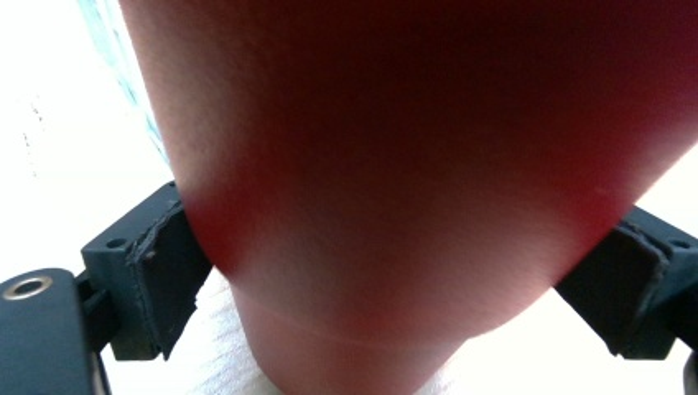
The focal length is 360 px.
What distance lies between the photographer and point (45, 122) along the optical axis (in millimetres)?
194

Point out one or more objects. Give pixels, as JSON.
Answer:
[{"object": "red cup wall", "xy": [395, 165]}]

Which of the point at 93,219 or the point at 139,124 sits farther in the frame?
the point at 139,124

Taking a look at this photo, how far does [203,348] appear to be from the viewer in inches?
4.89

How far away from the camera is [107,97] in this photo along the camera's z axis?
21.6 centimetres

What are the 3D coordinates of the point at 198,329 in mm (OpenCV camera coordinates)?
(-54, 48, 128)

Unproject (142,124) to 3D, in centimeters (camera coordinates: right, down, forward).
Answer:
(-11.7, -4.2, 20.2)

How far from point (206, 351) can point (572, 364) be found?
0.13m

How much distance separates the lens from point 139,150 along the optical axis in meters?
0.19

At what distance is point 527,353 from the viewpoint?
133 millimetres

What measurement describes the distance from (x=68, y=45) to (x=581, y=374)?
363 millimetres

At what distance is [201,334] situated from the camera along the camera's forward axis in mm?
127

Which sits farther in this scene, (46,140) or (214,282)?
(46,140)

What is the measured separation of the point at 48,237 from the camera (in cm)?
14.6

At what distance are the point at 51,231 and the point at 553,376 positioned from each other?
20.6 centimetres

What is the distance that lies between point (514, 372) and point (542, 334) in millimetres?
21

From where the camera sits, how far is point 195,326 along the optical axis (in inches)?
5.07
